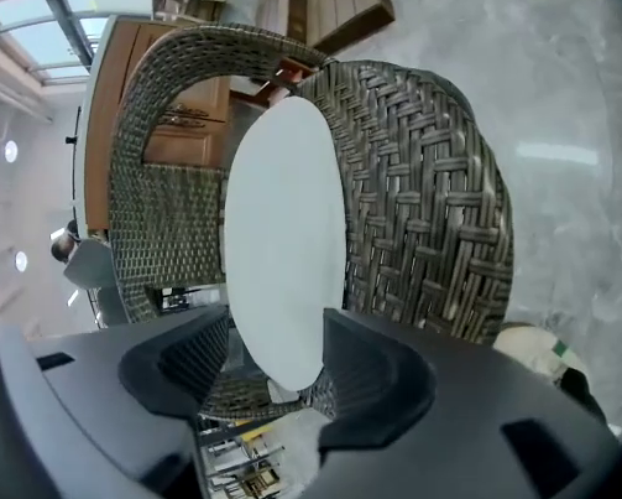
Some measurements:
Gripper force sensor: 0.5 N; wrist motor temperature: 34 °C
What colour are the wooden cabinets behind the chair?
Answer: Orange-brown
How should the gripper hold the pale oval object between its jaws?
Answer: Gently but firmly, keeping it level
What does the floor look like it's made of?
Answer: Polished concrete
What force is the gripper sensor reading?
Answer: 0.5 N
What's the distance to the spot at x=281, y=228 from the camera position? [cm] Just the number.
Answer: 21.8
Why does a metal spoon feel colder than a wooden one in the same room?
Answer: Metal conducts heat away from your hand faster than wood does.
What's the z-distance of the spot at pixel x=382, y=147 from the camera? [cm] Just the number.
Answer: 11.8
